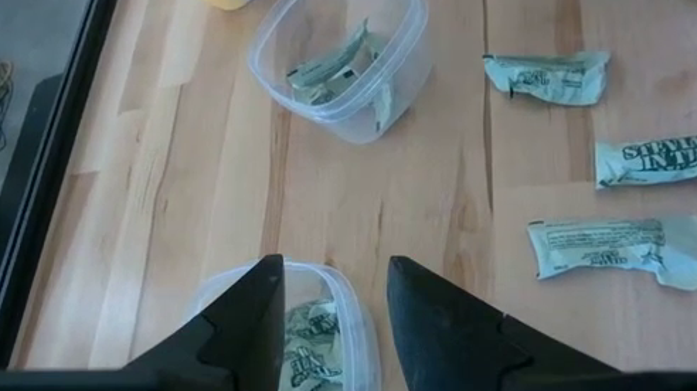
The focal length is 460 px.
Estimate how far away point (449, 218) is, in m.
0.23
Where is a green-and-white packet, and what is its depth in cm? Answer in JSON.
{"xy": [655, 247], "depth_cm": 17.3}
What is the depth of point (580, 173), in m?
0.20
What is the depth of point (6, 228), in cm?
210.7
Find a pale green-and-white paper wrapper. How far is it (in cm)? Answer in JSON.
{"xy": [564, 80], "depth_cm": 21.1}
